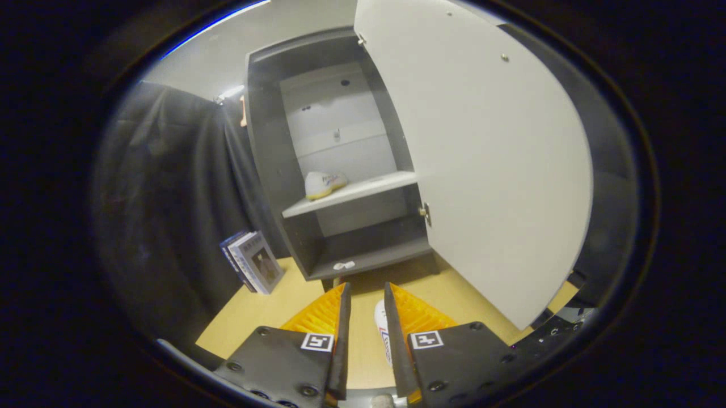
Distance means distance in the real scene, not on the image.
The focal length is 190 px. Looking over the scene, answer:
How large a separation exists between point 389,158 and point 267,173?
436 mm

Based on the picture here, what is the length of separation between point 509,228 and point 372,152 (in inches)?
21.92

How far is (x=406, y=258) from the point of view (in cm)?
45.0

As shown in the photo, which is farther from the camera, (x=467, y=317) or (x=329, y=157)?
(x=329, y=157)

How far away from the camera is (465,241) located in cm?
28.9

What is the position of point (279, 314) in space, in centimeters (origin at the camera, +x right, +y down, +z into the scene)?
(-27.4, 36.8, 44.3)

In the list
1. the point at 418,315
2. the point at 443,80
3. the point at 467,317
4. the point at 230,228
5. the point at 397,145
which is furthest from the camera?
the point at 230,228

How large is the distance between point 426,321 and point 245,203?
40.19 inches

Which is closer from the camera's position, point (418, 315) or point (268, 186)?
point (418, 315)

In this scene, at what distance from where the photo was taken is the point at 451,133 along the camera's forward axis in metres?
0.227

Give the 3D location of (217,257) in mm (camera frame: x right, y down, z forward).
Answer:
(-636, 224, 569)

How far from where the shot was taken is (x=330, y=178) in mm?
456

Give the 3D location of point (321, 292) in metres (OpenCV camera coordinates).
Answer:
(-0.154, 0.304, 0.544)

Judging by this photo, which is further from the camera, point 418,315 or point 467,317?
point 467,317

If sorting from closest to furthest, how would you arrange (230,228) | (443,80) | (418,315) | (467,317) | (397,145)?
(418,315) < (443,80) < (467,317) < (397,145) < (230,228)

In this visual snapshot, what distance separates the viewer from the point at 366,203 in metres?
0.693

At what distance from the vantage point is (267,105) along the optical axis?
0.392 meters

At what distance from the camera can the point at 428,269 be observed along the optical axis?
53.9 centimetres

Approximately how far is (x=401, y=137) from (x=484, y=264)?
408 mm

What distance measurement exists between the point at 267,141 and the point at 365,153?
35.5cm

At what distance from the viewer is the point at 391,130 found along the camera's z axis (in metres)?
0.543

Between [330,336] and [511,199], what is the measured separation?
217mm

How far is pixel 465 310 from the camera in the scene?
339 millimetres
